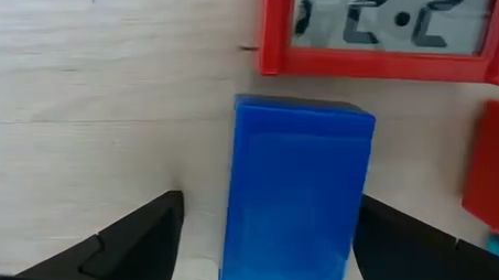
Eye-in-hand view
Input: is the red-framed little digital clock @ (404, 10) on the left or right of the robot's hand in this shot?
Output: right
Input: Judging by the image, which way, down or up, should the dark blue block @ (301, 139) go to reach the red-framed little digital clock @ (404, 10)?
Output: up
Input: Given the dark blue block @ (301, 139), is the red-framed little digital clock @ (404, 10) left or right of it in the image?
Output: right
